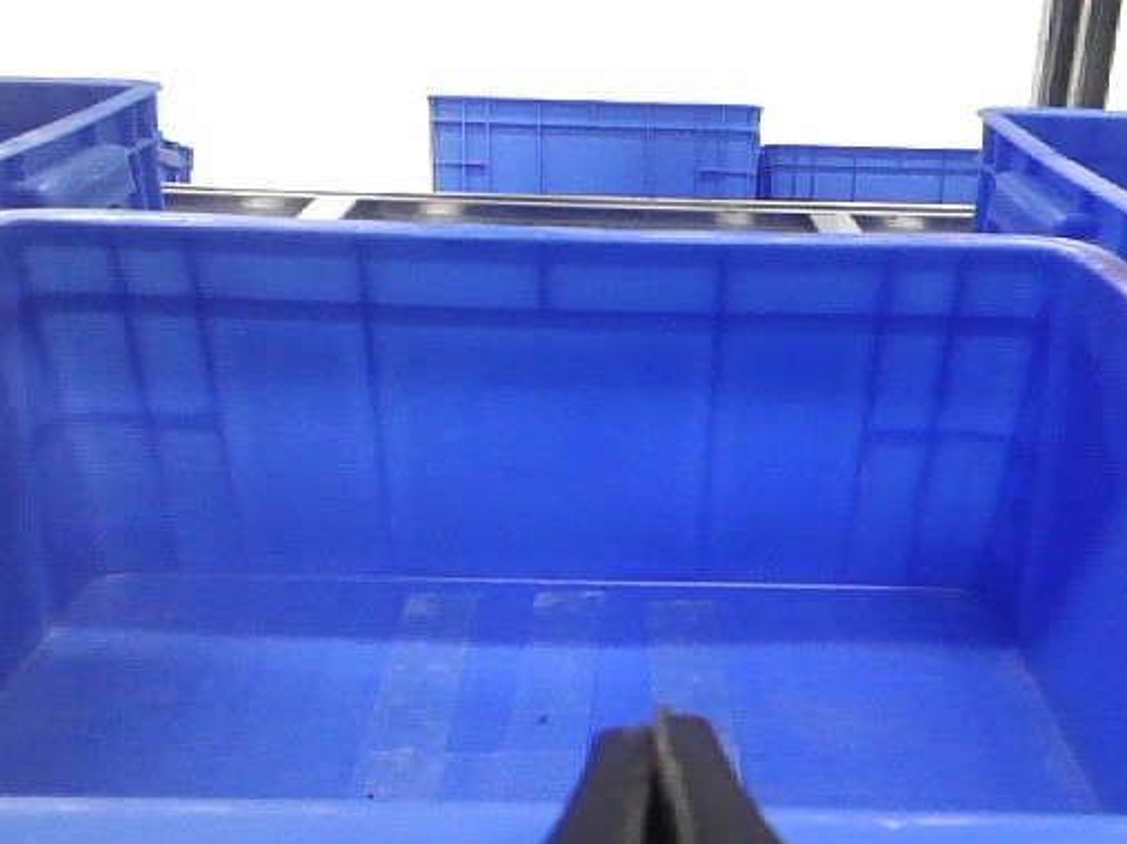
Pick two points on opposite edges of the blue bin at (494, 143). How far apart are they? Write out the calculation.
True span ≈ 30.9 cm
Opposite edges: (433, 143), (757, 153)
Span in pixels = √((757 − 433)² + (153 − 143)²) = 324 px
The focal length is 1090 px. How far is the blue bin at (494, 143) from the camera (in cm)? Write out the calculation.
Distance = focal length × true span ÷ span in pixels = 1090 × 30.9 ÷ 324 = 104.0 cm
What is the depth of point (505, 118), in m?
1.032
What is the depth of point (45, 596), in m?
0.427
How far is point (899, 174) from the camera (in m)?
1.157
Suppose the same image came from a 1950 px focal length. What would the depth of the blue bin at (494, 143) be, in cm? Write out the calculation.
Distance = focal length × true span ÷ span in pixels = 1950 × 30.9 ÷ 324 = 186.0 cm
